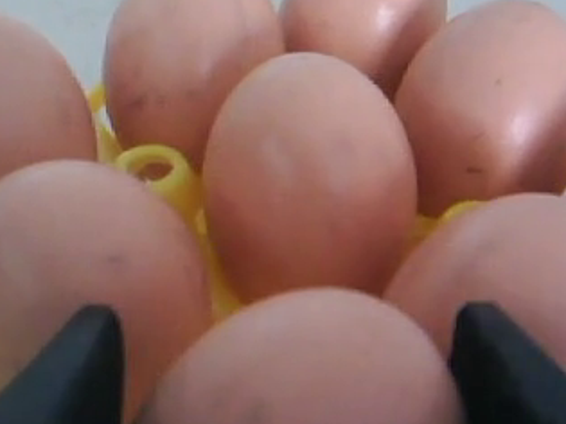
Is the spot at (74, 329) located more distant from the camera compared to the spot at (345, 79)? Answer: No
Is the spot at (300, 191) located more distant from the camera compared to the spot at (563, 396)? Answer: Yes
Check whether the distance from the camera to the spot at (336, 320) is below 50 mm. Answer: No
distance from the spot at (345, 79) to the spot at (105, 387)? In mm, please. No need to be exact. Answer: 80 mm
